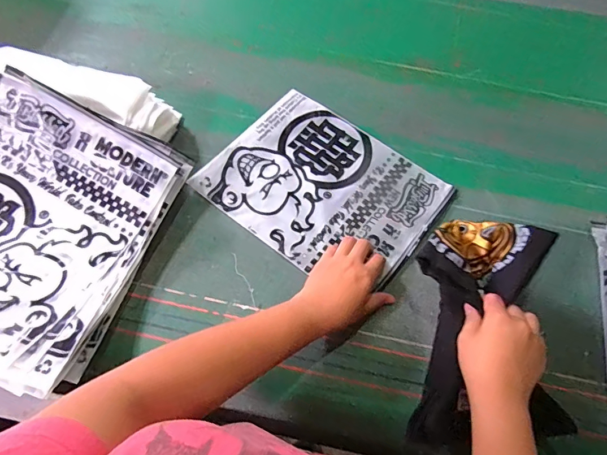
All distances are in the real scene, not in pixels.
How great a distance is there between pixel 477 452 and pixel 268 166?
1.503 ft

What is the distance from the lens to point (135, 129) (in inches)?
24.01

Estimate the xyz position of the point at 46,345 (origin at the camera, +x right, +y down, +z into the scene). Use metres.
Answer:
(-0.287, 0.132, 0.478)

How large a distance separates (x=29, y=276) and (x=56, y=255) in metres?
0.037

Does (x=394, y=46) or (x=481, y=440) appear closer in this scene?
(x=481, y=440)

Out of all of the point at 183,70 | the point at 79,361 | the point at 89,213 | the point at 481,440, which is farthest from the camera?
the point at 183,70

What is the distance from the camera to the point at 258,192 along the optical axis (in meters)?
0.627

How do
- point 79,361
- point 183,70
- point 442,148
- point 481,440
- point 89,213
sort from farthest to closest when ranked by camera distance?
point 183,70, point 442,148, point 89,213, point 79,361, point 481,440

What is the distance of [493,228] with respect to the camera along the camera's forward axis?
0.525 metres

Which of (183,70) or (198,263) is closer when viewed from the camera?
(198,263)

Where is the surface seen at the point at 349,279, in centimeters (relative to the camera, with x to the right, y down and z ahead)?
(5.5, 6.2, 49.7)

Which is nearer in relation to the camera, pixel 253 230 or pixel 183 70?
pixel 253 230

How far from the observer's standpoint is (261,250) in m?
0.583

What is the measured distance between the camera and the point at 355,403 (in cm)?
50.8

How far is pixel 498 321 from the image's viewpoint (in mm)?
419

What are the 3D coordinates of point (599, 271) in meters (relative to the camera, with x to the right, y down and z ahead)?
(0.409, 0.061, 0.561)

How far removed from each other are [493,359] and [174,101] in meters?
0.601

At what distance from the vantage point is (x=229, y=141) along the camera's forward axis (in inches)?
26.33

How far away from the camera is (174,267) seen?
0.573 metres

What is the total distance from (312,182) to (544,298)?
370 millimetres

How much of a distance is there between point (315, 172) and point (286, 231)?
0.110 meters

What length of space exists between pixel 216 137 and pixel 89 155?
0.596 feet

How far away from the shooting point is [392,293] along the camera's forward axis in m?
0.558
